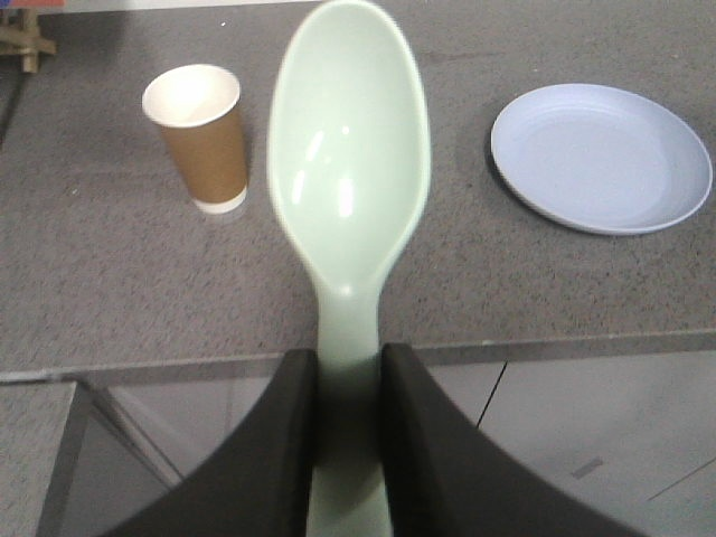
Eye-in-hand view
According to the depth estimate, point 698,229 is 56.5 cm from the camera.
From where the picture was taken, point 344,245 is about 13.1 cm away.
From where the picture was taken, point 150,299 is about 52.3 cm away.
